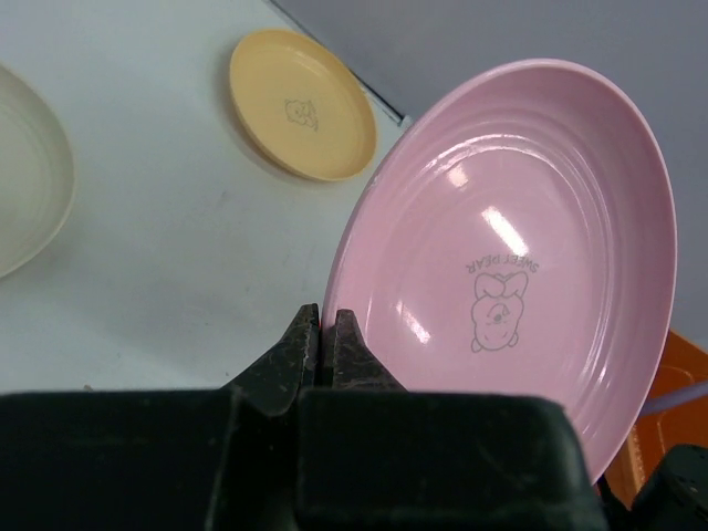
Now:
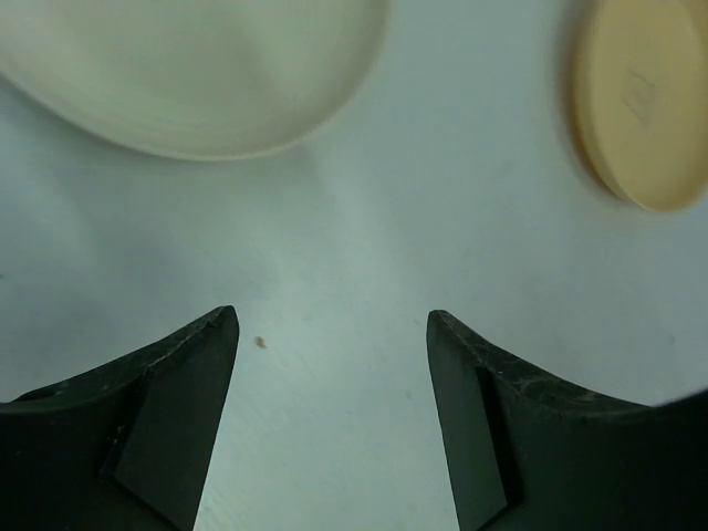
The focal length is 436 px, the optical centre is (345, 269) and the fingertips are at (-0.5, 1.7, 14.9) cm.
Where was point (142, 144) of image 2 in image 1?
out of view
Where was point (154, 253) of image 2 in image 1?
out of view
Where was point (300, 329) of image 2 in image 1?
[116, 366]
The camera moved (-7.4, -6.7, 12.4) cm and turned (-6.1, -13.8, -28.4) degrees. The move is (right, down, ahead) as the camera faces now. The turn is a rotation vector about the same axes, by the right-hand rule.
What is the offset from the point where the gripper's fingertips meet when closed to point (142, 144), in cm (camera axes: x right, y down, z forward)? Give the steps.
In image 1: out of view, so can't triangulate
Depth ≈ 18.7 cm
Right of the camera = (x - centre x) × depth / focal length = (142 - 345) × 18.7 / 436 = -8.7 cm
Down from the camera = (y - centre y) × depth / focal length = (144 - 269) × 18.7 / 436 = -5.4 cm
Offset = (right, down, depth) - fingertips = (-8.7, -5.4, 18.7) - (-0.5, 1.7, 14.9) = (-8.2, -7.1, 3.8) cm
Between the fingers? no
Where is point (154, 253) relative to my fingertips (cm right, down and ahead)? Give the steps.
In image 1: out of view, so can't triangulate
Depth ≈ 20.7 cm
Right of the camera = (x - centre x) × depth / focal length = (154 - 345) × 20.7 / 436 = -9.1 cm
Down from the camera = (y - centre y) × depth / focal length = (253 - 269) × 20.7 / 436 = -0.8 cm
Offset = (right, down, depth) - fingertips = (-9.1, -0.8, 20.7) - (-0.5, 1.7, 14.9) = (-8.6, -2.5, 5.8) cm
Between the fingers? no
